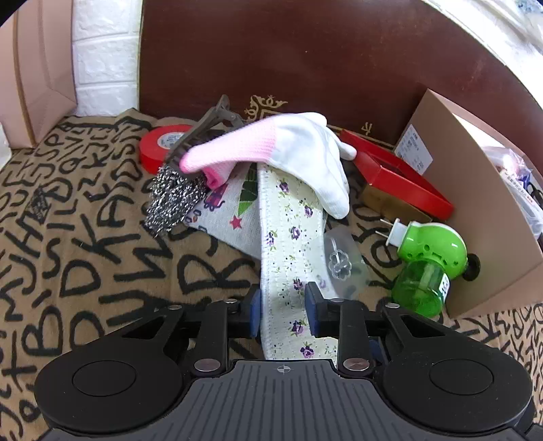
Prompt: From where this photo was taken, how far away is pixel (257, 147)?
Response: around 5.2 in

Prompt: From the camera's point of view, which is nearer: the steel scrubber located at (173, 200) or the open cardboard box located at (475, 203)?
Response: the steel scrubber

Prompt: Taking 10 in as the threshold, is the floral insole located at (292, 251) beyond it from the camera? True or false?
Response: false

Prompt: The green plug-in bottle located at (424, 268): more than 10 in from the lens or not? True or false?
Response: false

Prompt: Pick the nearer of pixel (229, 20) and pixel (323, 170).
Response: pixel (323, 170)

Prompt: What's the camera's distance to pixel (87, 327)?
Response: around 4.7 in

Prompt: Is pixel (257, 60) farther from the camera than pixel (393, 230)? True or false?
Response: true

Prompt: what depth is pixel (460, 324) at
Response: around 7.5 in

